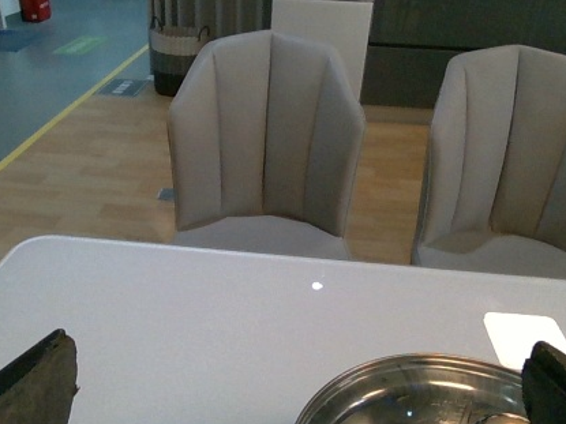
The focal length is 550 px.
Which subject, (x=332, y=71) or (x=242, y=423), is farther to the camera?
(x=332, y=71)

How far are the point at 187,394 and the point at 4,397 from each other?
516mm

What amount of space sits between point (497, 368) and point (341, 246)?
0.984m

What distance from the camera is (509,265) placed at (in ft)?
4.442

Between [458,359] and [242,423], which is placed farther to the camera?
[242,423]

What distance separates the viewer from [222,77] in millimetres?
1334

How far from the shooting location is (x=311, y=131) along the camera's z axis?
1375mm

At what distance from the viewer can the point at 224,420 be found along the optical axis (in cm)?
53.2

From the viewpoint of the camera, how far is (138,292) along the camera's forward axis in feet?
2.328

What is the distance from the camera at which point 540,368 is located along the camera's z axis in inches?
3.81

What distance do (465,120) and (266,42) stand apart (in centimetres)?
50.4

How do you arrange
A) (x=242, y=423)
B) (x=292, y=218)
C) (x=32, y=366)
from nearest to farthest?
(x=32, y=366), (x=242, y=423), (x=292, y=218)

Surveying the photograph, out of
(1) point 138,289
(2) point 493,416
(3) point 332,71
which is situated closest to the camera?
(2) point 493,416

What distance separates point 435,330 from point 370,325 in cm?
8.1

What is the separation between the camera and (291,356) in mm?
622

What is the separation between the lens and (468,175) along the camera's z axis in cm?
137.0

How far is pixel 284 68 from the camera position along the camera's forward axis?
132.4cm

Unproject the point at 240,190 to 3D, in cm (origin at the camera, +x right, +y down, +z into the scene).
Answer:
(-11.6, -5.8, 147.7)

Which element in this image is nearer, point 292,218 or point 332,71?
point 332,71

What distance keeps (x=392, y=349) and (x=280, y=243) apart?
29.94 inches

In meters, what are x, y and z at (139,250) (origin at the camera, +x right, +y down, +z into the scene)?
(-0.213, 0.057, 0.797)

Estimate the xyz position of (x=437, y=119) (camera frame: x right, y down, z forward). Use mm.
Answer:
(357, -214, 1304)

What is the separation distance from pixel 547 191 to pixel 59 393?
1.489 metres
